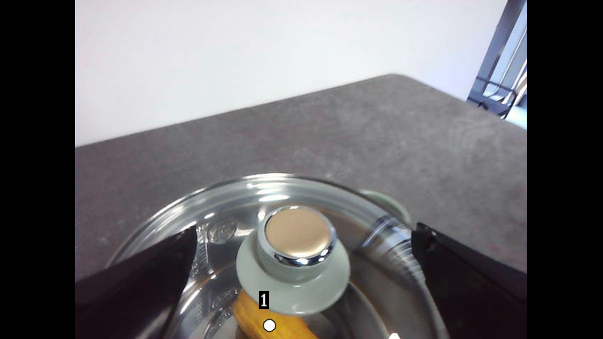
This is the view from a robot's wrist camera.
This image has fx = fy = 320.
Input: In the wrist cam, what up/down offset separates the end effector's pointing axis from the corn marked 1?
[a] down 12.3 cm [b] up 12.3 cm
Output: a
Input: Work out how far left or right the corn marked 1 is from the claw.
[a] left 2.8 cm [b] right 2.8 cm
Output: a
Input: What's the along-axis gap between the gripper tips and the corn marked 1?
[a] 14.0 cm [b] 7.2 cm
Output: b
